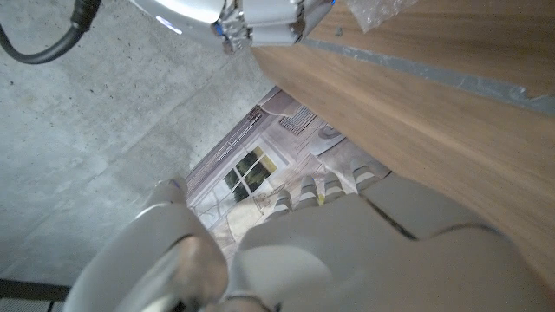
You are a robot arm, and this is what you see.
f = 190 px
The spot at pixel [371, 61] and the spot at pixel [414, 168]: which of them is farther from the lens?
the spot at pixel [414, 168]
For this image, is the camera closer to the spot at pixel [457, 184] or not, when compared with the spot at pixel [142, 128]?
yes
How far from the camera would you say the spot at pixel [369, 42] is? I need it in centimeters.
approximately 27.1 centimetres
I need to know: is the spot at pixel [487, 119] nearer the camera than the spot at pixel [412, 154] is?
yes
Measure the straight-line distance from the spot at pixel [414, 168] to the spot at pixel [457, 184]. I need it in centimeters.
approximately 7.2 centimetres
